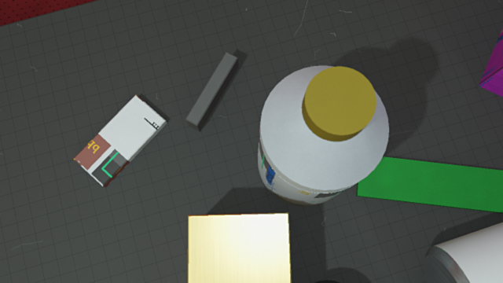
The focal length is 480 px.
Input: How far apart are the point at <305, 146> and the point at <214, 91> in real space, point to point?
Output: 13 centimeters.
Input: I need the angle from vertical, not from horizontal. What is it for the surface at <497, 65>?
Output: 0°.
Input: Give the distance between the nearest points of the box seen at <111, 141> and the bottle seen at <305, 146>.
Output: 7 centimeters.
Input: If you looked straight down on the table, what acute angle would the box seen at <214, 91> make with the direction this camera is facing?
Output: 29°.
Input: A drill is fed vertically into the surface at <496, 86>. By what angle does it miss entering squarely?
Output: 90°.
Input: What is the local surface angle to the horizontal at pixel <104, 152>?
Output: 0°.
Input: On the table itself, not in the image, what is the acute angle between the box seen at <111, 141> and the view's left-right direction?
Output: 49°.
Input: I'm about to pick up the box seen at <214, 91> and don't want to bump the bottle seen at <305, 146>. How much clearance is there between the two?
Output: 4 centimeters.
